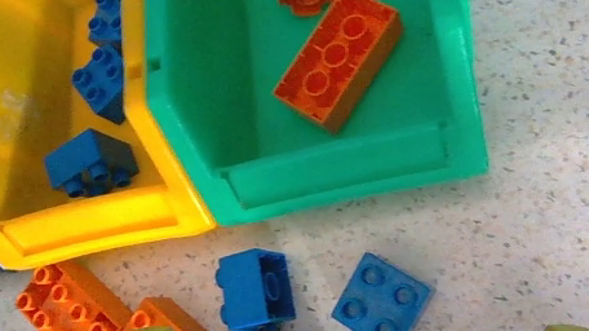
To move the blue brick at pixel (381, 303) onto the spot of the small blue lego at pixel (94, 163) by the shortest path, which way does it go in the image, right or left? left
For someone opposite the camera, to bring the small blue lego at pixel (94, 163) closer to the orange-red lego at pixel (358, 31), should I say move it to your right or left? left
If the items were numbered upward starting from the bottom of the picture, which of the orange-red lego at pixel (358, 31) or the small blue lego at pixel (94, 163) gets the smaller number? the small blue lego
